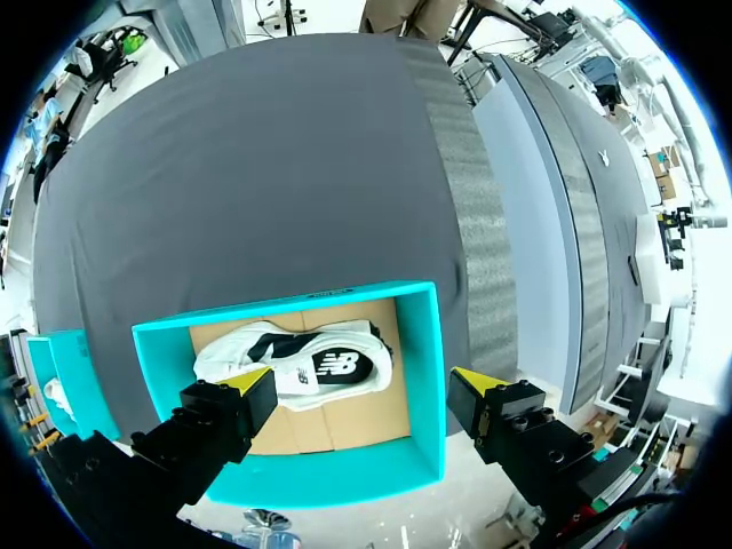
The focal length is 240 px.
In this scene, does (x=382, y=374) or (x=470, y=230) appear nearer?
(x=382, y=374)

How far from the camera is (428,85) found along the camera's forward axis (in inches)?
15.72

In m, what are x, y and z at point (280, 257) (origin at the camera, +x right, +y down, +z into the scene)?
(-0.128, -0.035, 0.355)

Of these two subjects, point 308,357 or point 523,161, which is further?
point 523,161

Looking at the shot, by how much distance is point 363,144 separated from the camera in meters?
0.375

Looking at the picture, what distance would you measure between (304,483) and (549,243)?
2.811ft

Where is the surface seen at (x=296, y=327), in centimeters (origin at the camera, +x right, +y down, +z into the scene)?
(-10.2, 7.1, 35.2)

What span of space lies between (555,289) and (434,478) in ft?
2.136

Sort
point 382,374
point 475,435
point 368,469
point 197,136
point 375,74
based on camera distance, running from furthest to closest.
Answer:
point 375,74
point 197,136
point 368,469
point 382,374
point 475,435

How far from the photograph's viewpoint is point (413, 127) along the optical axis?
1.281 feet

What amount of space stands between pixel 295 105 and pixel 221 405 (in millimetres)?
482

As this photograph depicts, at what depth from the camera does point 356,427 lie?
1.200 ft

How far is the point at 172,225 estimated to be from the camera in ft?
1.056

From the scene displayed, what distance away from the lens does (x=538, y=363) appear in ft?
2.202

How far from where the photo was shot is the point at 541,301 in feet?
2.130

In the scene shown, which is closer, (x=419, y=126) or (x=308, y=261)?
(x=308, y=261)

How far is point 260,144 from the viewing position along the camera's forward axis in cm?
34.7

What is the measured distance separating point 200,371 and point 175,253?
206 millimetres

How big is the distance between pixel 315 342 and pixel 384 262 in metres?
0.172

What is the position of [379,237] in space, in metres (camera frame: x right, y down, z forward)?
(0.024, -0.068, 0.378)

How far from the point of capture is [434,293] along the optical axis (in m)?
0.244

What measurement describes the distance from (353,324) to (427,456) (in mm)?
249

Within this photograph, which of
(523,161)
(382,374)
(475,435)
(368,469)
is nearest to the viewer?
(475,435)
